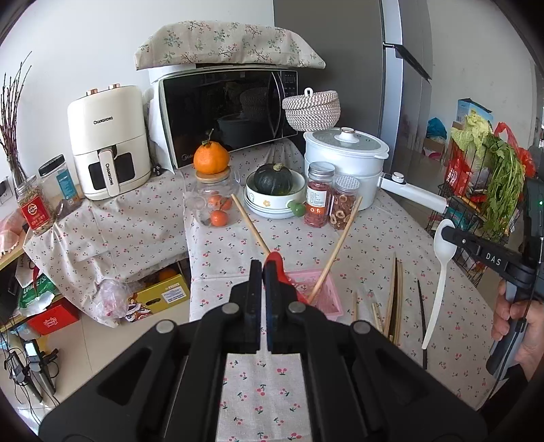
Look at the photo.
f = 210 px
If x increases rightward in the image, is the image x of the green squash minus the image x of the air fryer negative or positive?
positive

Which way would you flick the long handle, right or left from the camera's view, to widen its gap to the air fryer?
right

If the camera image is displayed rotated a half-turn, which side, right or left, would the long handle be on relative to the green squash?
left

